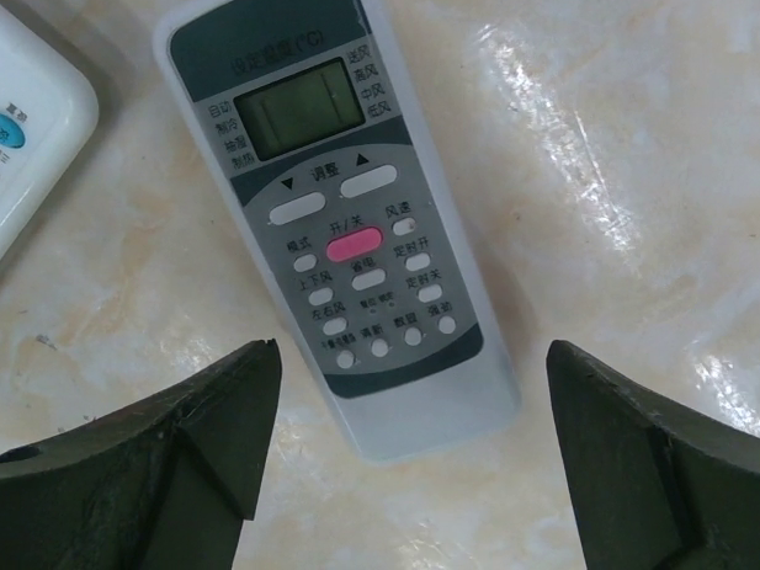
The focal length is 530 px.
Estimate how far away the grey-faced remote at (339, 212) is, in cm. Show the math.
True size ≈ 5.2 cm
Opposite edges: (248, 244), (443, 177)
Size in the image = √((443 − 248)² + (244 − 177)²) = 206 px
Depth = focal length × true size / size in the image = 530 × 5.2 / 206 = 13.4 cm
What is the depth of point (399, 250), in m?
0.135
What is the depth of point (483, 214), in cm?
15.1
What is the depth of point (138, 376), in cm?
16.5
